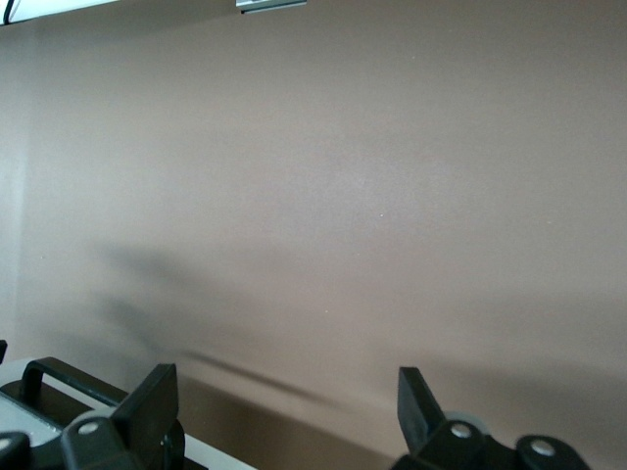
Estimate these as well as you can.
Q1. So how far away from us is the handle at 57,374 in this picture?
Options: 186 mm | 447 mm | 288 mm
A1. 288 mm

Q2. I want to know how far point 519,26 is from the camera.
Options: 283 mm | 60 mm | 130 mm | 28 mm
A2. 283 mm

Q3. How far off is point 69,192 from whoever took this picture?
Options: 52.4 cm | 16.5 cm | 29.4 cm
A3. 52.4 cm

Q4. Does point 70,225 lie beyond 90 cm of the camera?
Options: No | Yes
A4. No

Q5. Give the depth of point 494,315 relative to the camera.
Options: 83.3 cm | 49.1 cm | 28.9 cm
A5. 28.9 cm

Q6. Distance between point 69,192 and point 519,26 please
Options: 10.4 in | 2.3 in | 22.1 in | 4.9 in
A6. 22.1 in

